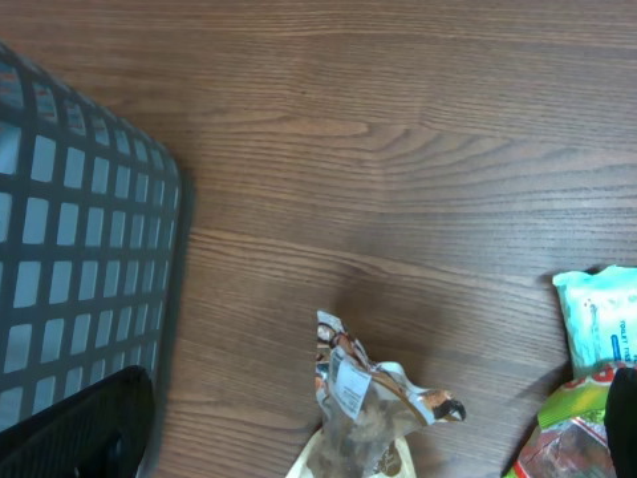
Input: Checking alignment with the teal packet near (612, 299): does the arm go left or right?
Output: Right
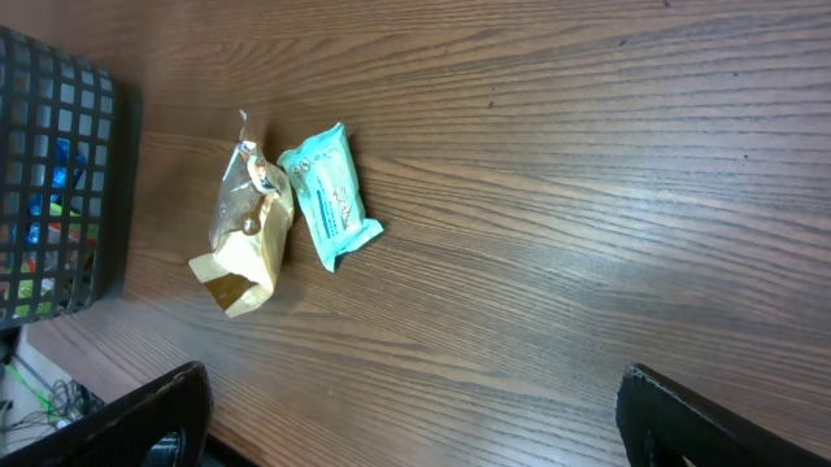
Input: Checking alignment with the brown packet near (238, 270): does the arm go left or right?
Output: Left
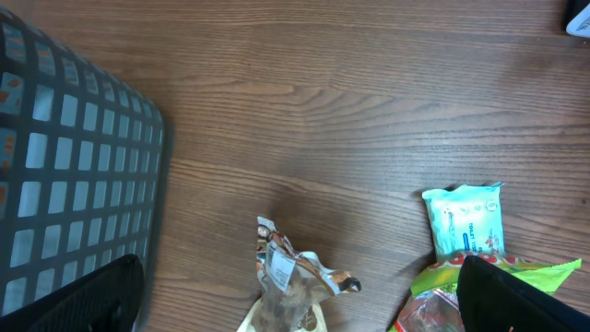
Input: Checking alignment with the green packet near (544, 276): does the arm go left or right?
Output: Right
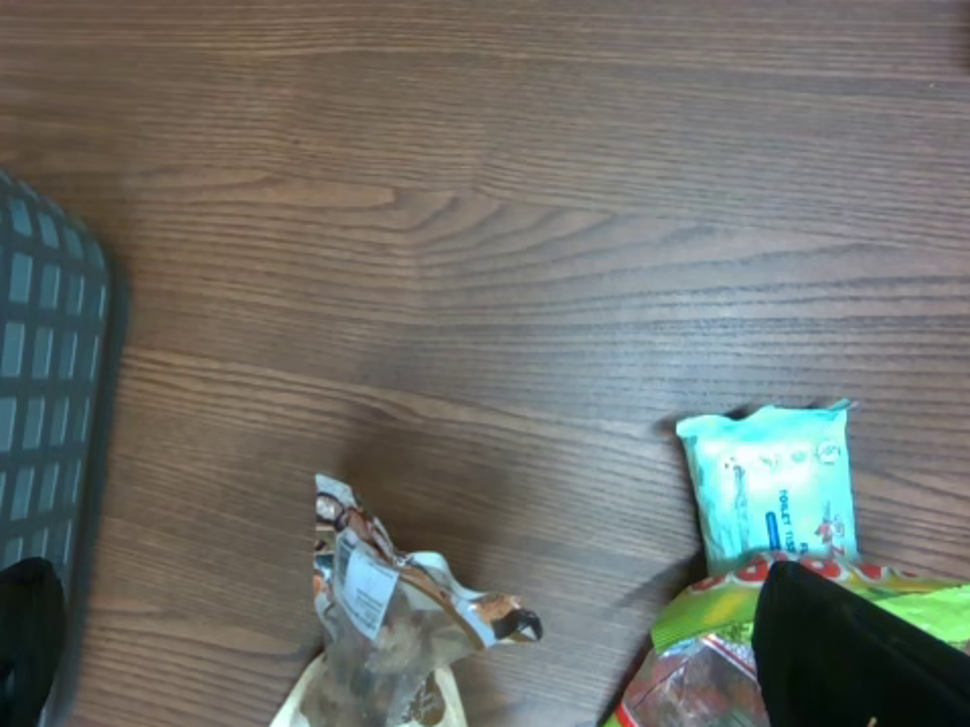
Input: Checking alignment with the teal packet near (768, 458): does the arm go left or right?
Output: Right
